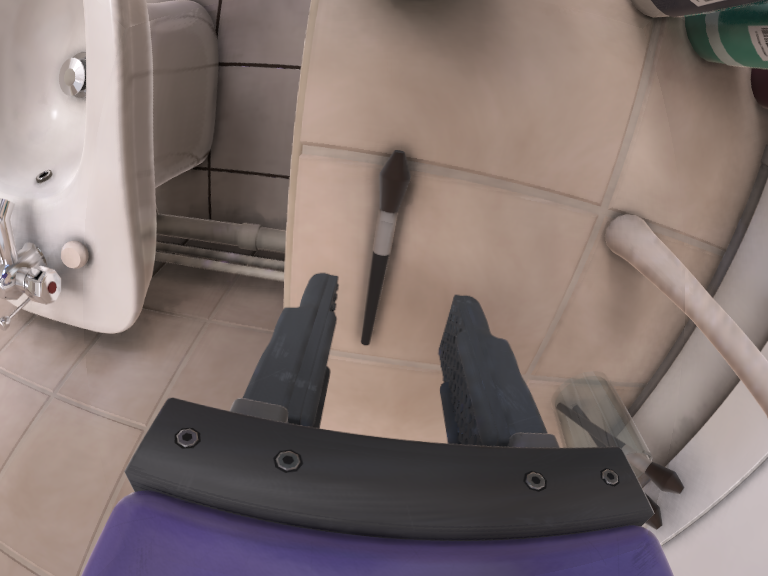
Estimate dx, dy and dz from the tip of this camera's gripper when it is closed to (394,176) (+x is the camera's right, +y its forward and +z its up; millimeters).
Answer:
(3, 46, 70)

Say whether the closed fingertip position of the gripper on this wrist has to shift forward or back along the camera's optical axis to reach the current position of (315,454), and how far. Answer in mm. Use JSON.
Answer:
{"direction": "back", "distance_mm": 94}

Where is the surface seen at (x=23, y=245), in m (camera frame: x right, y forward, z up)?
(-0.459, 0.333, 0.054)

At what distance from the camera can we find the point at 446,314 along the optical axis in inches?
10.50

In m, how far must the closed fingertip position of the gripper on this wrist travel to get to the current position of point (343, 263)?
0.10

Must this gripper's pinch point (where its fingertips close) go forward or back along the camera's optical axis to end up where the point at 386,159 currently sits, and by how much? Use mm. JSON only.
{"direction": "forward", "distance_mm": 58}

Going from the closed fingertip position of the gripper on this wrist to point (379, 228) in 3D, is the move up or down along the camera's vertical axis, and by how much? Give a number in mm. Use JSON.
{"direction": "up", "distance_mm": 45}

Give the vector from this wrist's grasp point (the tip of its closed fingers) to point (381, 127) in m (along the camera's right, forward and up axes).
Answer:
(-0.004, 0.047, 0.100)

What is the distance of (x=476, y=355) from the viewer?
0.367 ft

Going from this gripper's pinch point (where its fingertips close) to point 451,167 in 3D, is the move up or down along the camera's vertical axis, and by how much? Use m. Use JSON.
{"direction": "up", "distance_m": 0.081}

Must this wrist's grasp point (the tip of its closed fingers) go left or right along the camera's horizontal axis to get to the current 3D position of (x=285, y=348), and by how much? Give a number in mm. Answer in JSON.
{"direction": "left", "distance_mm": 29}

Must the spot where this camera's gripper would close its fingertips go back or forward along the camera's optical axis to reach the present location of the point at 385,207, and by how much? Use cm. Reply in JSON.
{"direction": "forward", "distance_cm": 5.9}

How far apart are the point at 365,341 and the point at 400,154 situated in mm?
135

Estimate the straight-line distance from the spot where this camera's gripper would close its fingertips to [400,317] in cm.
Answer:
11.7

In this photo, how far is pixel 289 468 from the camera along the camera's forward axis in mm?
55

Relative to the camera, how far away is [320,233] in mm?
236

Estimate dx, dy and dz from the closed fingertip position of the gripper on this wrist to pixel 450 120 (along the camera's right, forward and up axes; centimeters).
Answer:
(3.4, 4.4, 10.4)

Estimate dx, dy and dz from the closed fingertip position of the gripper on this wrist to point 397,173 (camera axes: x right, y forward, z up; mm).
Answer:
(4, 46, 72)
